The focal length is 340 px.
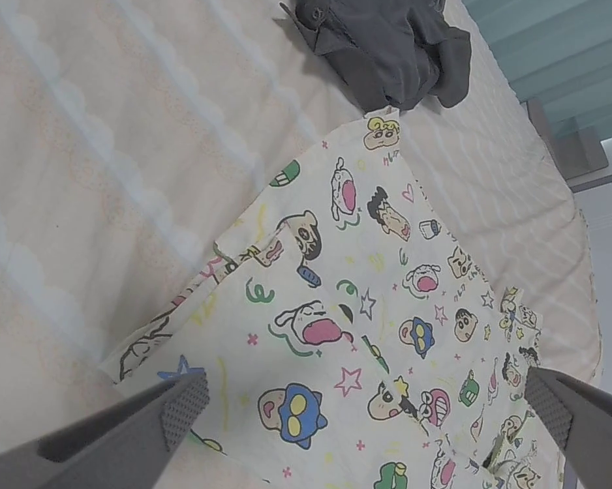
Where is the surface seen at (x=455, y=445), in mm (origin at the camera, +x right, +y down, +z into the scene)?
(159, 232, 326)

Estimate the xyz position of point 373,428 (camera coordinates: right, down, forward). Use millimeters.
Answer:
(50, 151, 256)

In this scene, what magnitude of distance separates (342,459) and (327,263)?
150 millimetres

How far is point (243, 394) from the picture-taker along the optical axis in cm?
19.4

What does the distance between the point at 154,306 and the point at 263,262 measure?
70 mm

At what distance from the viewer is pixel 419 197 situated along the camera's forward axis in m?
0.374

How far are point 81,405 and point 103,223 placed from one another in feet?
0.309

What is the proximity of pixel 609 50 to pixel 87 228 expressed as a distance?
70.18 inches

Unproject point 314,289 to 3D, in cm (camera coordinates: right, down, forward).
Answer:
(0.5, 3.1, 23.2)

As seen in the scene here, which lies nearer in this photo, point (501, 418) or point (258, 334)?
point (258, 334)

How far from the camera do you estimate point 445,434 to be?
0.319 meters

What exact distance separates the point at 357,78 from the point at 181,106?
175 millimetres

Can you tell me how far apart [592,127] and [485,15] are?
2.602 feet

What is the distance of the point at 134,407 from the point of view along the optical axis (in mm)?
72

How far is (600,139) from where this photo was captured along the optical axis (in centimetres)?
123.8

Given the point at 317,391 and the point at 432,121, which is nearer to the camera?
the point at 317,391

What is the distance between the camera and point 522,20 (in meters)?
1.042

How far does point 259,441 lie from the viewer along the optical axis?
194mm

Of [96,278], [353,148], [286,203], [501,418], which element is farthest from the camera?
[501,418]

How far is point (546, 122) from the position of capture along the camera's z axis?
4.339ft

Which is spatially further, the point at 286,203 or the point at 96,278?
the point at 286,203

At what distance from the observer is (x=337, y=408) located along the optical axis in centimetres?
23.9

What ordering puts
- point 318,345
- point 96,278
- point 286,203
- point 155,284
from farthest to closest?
1. point 286,203
2. point 318,345
3. point 155,284
4. point 96,278
